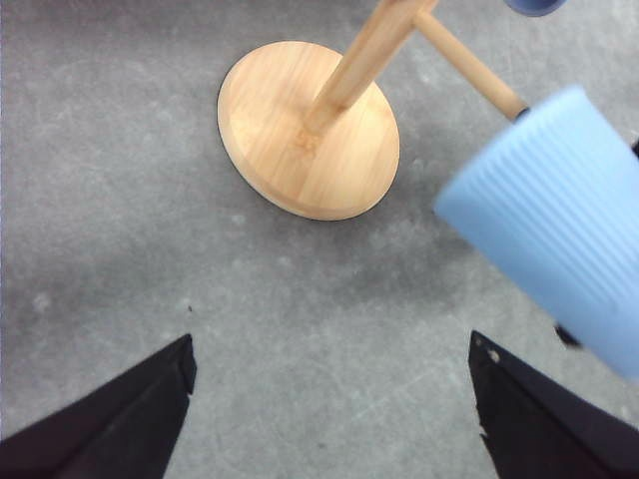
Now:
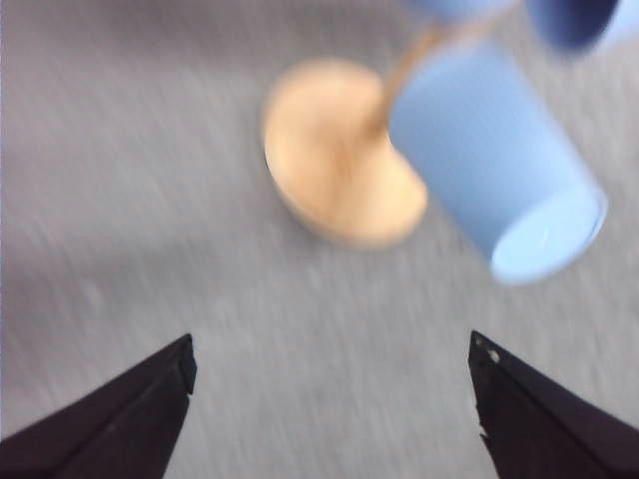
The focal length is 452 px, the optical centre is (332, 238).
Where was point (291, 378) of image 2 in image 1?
[267, 370]
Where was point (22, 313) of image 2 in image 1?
out of view
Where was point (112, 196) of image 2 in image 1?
[52, 192]
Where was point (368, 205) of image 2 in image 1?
[335, 182]
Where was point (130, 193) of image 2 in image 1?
[72, 187]
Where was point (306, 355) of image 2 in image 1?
[281, 345]
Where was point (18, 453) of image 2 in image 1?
on the gripper
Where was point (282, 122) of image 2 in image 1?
[235, 100]
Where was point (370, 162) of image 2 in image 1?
[333, 137]
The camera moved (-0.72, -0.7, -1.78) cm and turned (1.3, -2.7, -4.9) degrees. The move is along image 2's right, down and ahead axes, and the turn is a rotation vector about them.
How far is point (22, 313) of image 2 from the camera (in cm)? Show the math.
In image 1: out of view, so can't triangulate
Estimated depth ≈ 26.3 cm
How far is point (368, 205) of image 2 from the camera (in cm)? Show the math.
In image 1: (335, 182)
Lens distortion: small
With the camera's turn undone = (335, 182) rotated by (-1.3, 2.7, 4.9) degrees = (361, 194)
Disparity in y = 194 − 205 = -11 px
Pixels from centre = 194 − 238 = -44 px
Depth = (focal length × move down − pixels from centre × move ahead) ÷ disparity = (452 × (-0.7) − (-44) × (-1.78)) ÷ (-11) = (-316.4 − 78.32) ÷ (-11) = -394.72 ÷ (-11) = 35.9 cm
